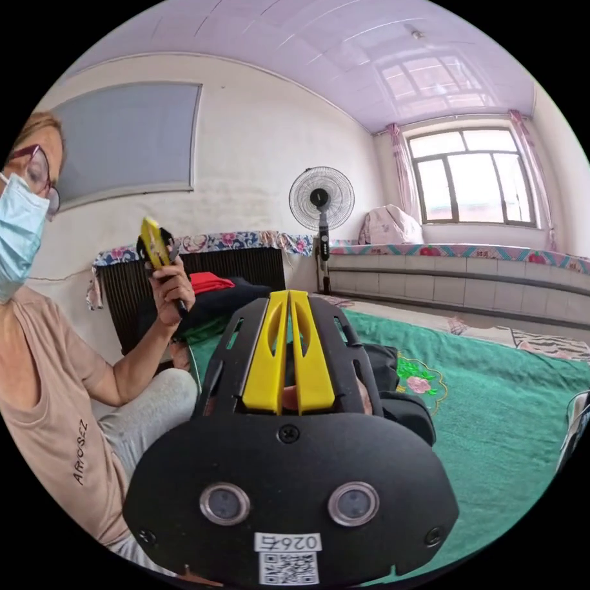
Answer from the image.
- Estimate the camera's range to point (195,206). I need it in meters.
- ~1.336 meters.
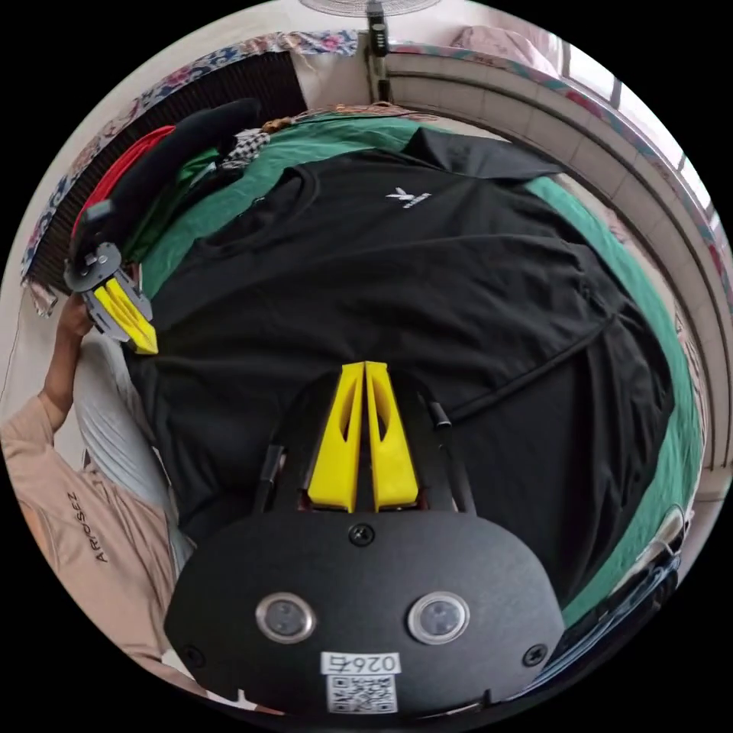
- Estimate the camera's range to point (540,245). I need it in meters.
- ~0.226 meters.
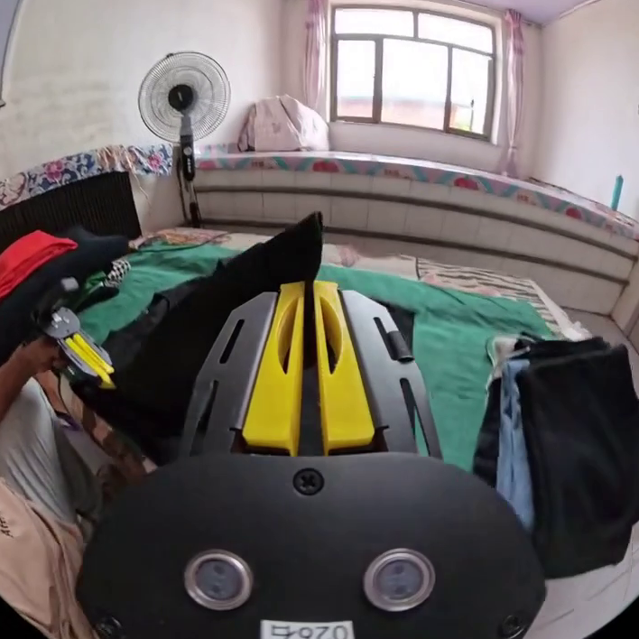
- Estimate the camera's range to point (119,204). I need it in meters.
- ~1.220 meters.
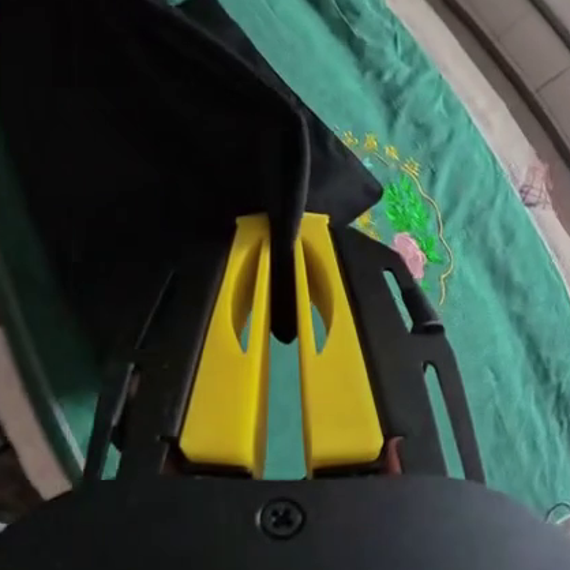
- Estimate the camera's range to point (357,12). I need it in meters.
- ~0.699 meters.
